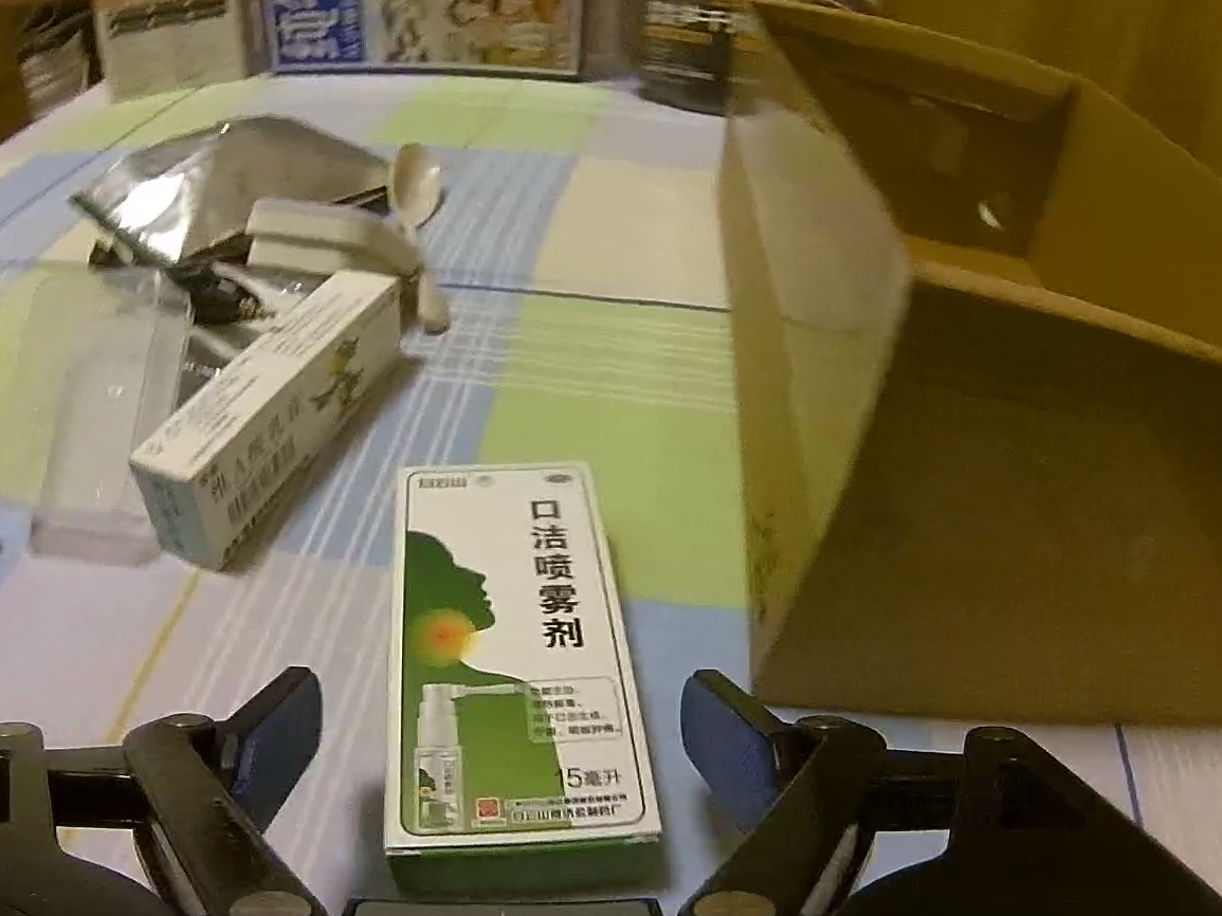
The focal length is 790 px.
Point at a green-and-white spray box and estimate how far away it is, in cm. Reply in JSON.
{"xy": [514, 662], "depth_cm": 17.5}
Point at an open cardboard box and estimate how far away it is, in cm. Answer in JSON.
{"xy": [979, 396], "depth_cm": 12.5}
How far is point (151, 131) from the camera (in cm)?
53.5
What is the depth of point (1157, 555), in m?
0.138
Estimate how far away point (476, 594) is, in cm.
19.0
